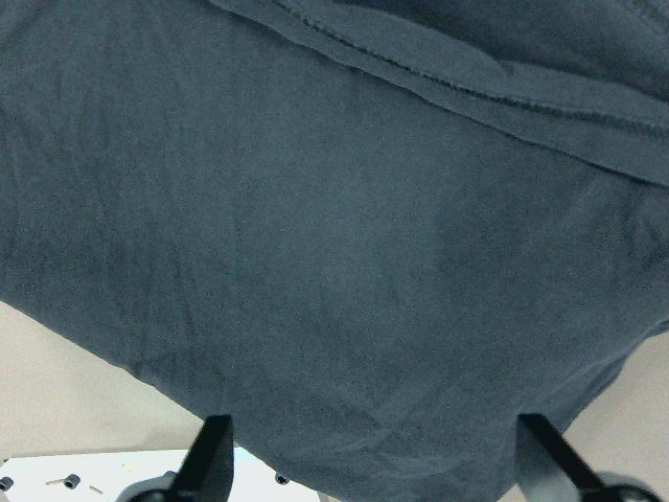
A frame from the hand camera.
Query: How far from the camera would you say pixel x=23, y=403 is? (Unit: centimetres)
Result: 30.9 cm.
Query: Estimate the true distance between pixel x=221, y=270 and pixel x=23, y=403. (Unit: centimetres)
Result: 17.9 cm.
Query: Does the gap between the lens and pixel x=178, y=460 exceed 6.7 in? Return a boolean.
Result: True
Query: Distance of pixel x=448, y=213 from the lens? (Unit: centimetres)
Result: 21.2 cm.
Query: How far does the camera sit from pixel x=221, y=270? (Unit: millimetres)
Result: 244 mm.
